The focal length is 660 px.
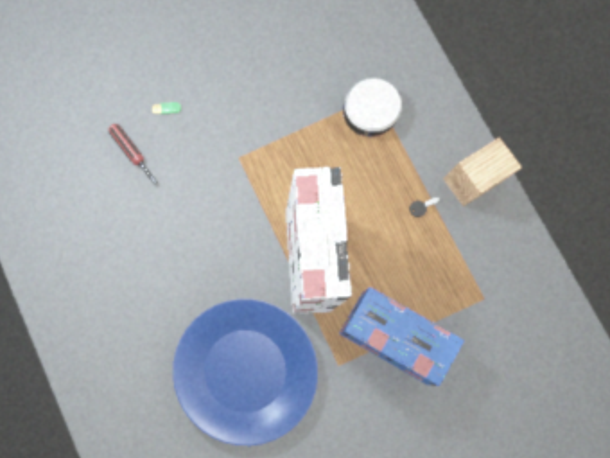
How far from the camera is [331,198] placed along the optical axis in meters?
0.80

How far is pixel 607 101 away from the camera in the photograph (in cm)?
182.5

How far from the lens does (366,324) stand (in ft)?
3.02

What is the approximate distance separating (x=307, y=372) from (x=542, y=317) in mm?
352

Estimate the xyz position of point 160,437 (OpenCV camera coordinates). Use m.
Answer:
(-0.210, 0.306, 0.930)

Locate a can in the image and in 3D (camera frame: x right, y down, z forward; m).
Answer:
(372,106), at (0.098, -0.182, 1.023)

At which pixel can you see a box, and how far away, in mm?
(400, 336), 922 mm

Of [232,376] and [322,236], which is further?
[232,376]

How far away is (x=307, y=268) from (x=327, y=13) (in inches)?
19.64

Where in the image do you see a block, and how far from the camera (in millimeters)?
(481, 171), 968 millimeters

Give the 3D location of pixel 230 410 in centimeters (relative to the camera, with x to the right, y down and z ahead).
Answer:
(-10.8, 26.6, 94.3)

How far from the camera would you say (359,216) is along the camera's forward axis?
1.02 meters

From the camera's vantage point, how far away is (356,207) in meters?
1.02

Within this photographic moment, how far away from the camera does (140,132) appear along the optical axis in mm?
1025

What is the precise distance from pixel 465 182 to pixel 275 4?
41.8 centimetres

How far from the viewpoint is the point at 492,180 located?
3.170 ft

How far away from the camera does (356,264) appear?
100.7cm

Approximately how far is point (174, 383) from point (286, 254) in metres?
0.26
